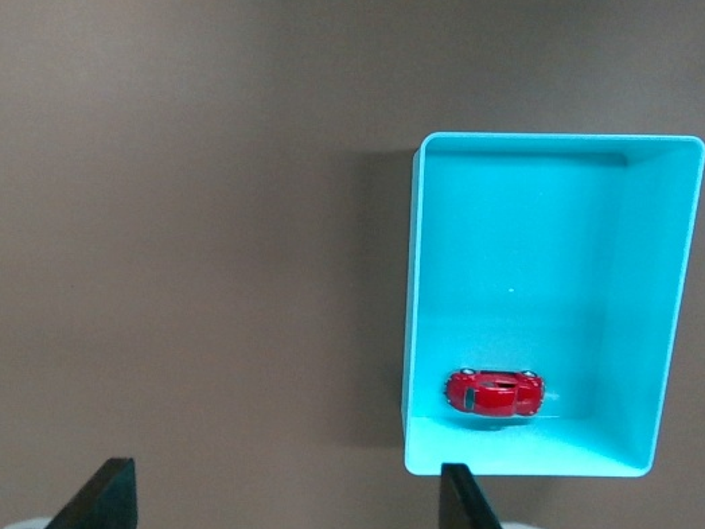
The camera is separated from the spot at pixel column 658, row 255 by 0.506 m.
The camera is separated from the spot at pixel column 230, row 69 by 0.511 m.
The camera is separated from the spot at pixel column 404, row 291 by 0.559 m.
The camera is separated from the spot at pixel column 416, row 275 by 0.448 m.
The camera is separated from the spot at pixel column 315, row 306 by 0.558 m.
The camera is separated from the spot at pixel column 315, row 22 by 0.508 m.
